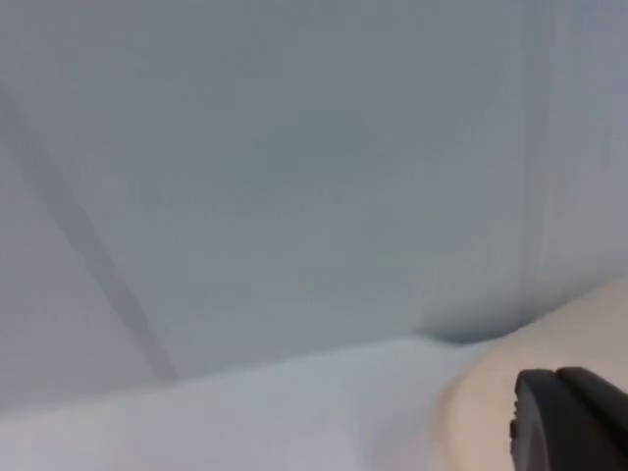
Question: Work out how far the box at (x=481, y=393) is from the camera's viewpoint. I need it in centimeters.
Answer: 38

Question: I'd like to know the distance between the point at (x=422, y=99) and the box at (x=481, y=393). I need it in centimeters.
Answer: 23

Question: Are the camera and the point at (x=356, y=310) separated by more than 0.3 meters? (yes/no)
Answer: yes

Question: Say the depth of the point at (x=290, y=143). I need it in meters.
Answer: 0.48

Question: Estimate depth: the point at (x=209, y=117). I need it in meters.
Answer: 0.45

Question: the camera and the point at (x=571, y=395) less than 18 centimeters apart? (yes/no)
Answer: yes

